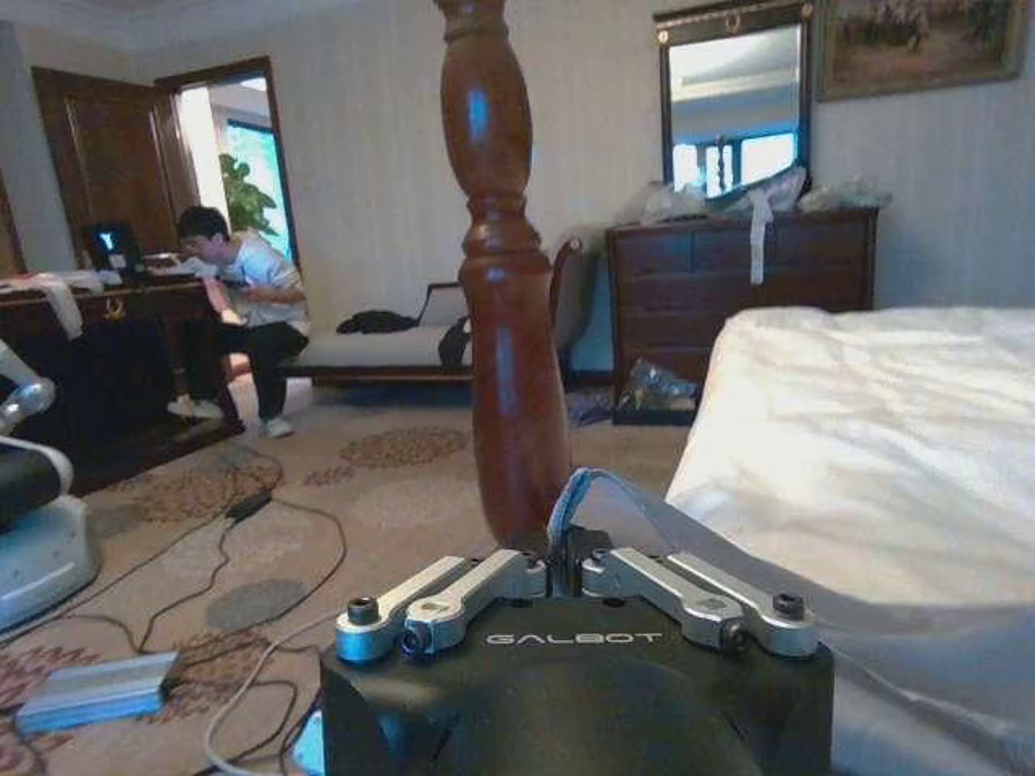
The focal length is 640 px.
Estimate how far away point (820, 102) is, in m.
3.04
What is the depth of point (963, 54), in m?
2.83
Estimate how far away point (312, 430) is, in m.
3.23
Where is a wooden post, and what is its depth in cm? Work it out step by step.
Position in the image: (523, 453)
Endpoints: (460, 272), (548, 264)
Size in pixels = sqrt((548 - 460)**2 + (272 - 264)**2) = 88 px
True size ~ 8.4 cm
Depth = focal length * true size / size in pixels = 640 * 8.4 / 88 = 61.1 cm
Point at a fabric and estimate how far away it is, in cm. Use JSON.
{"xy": [256, 265], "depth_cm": 326.3}
